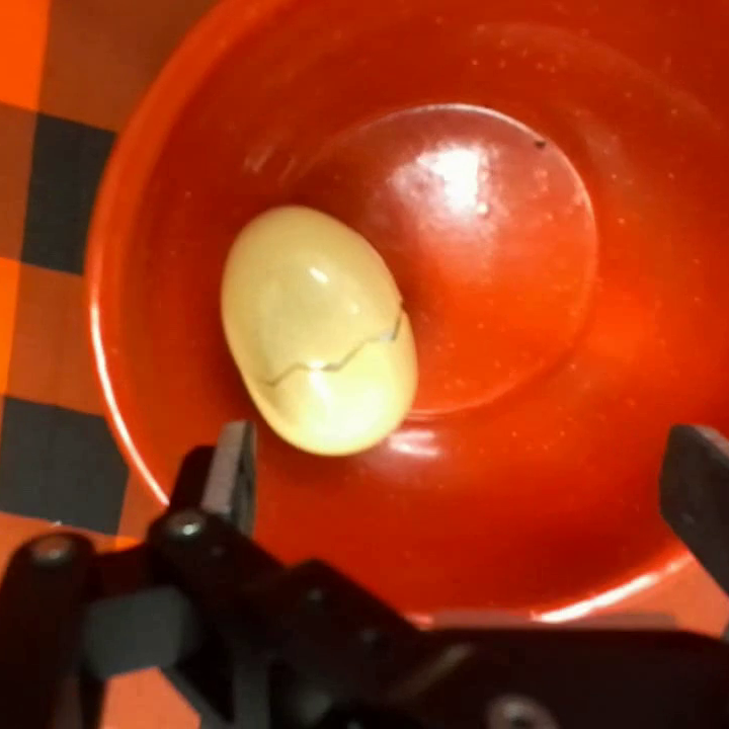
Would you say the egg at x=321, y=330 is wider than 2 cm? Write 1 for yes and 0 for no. 1
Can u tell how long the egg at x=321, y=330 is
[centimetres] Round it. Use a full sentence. The span of the egg at x=321, y=330 along its longest direction is 6 cm.
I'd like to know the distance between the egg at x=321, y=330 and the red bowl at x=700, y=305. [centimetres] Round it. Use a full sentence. Measured in 3D, the distance from the egg at x=321, y=330 to the red bowl at x=700, y=305 is 10 cm.
